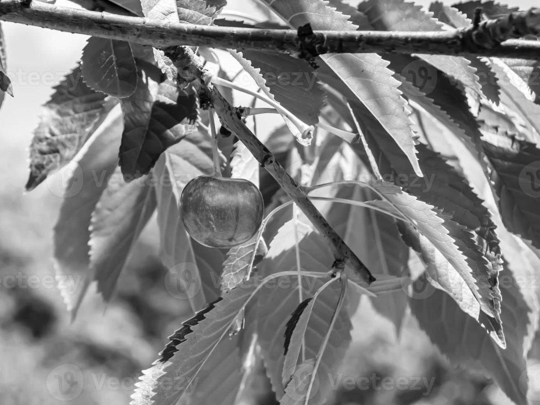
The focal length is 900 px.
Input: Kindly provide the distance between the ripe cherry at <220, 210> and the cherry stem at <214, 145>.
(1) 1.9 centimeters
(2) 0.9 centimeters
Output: (1) 1.9 centimeters
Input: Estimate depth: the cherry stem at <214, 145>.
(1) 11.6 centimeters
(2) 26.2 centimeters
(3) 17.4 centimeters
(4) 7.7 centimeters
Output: (2) 26.2 centimeters
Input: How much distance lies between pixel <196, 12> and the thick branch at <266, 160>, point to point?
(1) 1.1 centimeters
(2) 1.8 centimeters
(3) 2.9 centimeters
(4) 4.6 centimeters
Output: (4) 4.6 centimeters
